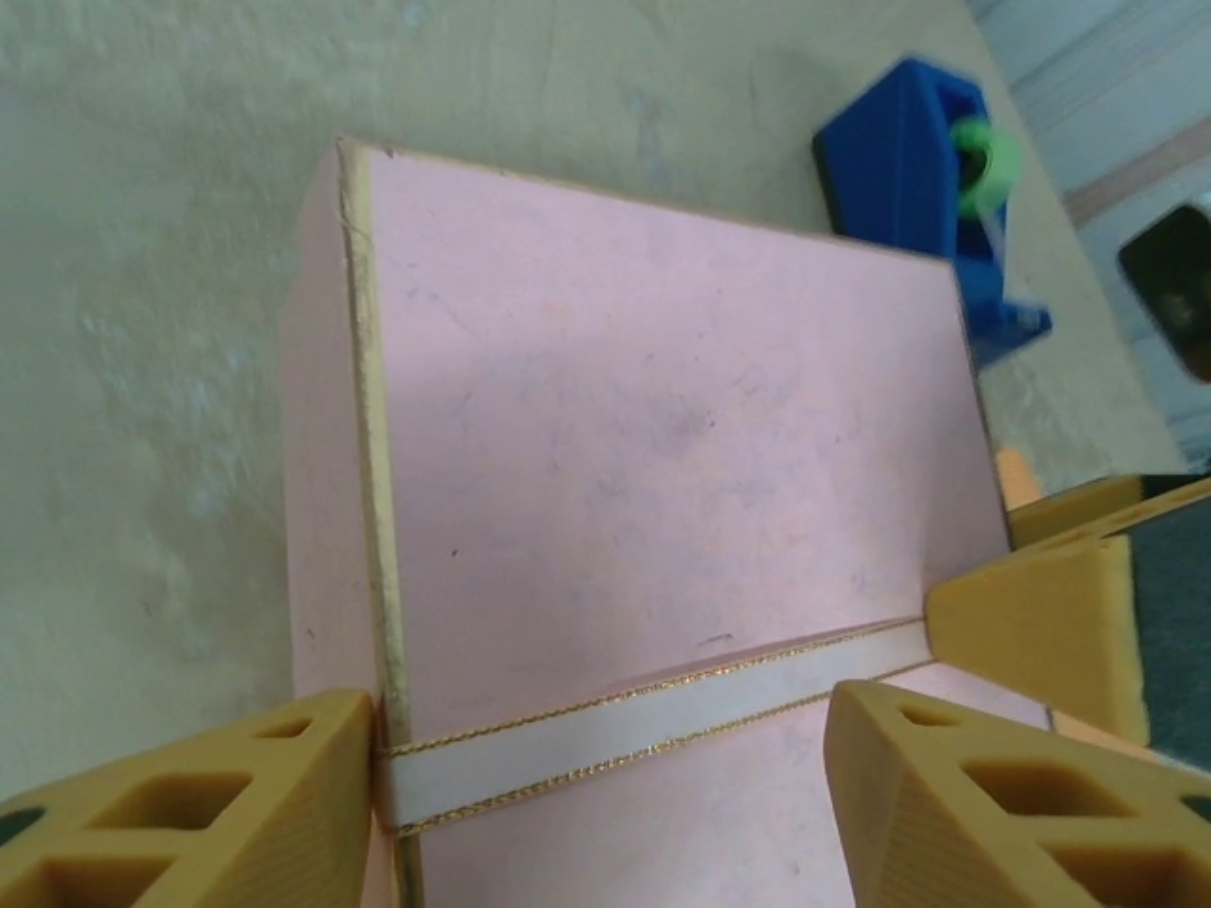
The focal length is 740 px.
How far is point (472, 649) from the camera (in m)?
0.10
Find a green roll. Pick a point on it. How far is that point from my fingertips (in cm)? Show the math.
Where the fingertips would meet: pixel (604, 718), depth ≈ 9.4 cm
Green roll: pixel (990, 152), depth ≈ 34.5 cm
Ahead = object depth - fingertip depth = 34.5 - 9.4 = 25.1 cm
Right of the fingertips ≈ 18.5 cm
Down from the fingertips ≈ -17.5 cm
Straight-line distance = sqrt(ahead^2 + right^2 + down^2) = sqrt(25.1^2 + 18.5^2 + (-17.5)^2) = 35.8 cm
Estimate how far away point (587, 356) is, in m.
0.12
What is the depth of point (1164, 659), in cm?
12.2
